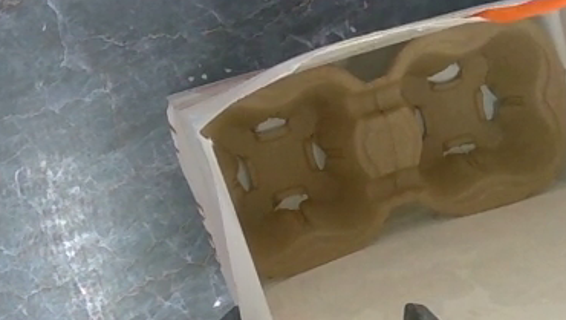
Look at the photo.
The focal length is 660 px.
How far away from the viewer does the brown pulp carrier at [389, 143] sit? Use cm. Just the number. 36.5
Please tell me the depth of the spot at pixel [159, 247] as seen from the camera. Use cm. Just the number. 38.7
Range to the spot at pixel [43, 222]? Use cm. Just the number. 37.5
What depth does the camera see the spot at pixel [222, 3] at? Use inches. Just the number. 14.9
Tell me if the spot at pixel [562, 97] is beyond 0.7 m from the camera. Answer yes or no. No
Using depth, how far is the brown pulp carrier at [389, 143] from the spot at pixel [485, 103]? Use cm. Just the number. 6.5
